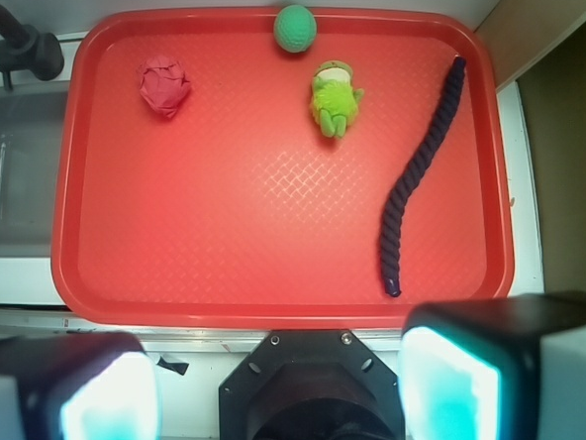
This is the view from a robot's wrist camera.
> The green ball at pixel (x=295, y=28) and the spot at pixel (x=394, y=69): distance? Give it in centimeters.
Straight line: 9.6 cm.
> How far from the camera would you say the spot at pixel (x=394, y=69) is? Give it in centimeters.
About 29.1 cm.
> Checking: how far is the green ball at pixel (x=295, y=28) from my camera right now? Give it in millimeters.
Depth: 263 mm.
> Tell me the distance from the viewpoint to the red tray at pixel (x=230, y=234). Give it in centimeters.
I'd say 27.0 cm.
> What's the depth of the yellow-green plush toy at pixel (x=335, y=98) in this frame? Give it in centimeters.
Its depth is about 25.7 cm.
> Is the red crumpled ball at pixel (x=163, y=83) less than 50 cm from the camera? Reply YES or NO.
YES
